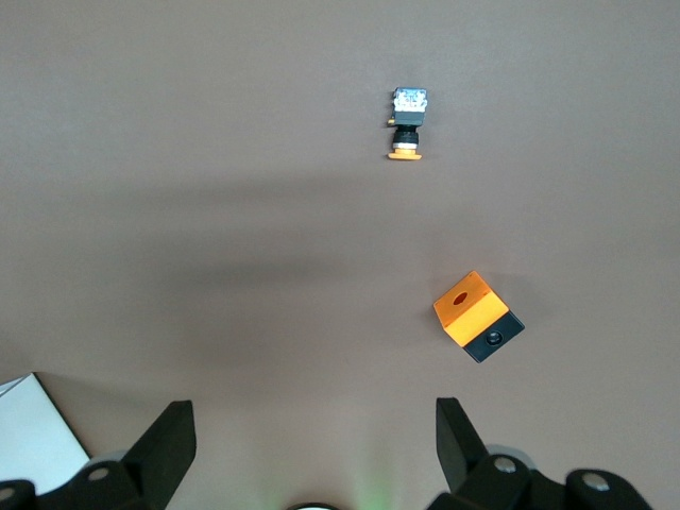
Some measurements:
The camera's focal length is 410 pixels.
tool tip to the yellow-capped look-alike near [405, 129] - 0.373 meters
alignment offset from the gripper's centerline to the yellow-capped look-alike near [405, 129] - right 0.085 meters, then up 0.168 meters
